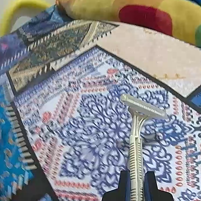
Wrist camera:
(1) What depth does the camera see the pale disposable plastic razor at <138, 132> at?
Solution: About 13.9 cm
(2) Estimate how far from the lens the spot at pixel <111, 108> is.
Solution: About 20.9 cm
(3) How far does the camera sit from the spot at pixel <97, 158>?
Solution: About 17.1 cm
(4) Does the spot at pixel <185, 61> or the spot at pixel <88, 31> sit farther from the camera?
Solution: The spot at pixel <88, 31>
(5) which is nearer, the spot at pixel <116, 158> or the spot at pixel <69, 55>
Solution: The spot at pixel <116, 158>
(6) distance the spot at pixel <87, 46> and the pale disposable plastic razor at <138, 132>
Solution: About 23.8 cm
